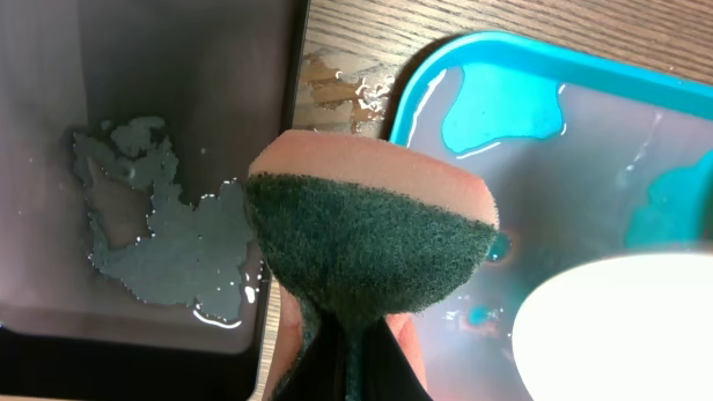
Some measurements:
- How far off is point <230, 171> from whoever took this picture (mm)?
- about 223 millimetres
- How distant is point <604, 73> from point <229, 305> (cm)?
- about 27 centimetres
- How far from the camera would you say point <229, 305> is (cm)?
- about 25 centimetres
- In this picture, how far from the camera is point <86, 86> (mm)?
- about 202 millimetres
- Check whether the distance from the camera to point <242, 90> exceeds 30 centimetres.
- no
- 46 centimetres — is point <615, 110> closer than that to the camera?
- yes
